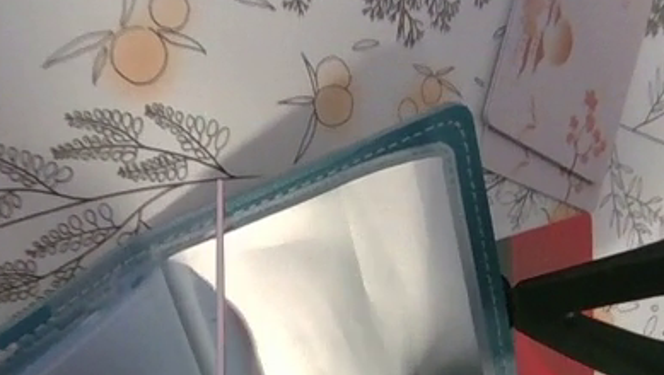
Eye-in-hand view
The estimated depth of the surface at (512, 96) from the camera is 20.4 cm.
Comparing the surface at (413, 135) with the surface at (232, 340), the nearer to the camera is the surface at (232, 340).
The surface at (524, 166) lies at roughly 21.1 cm from the camera.
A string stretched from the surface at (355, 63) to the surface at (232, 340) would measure 6.7 cm.
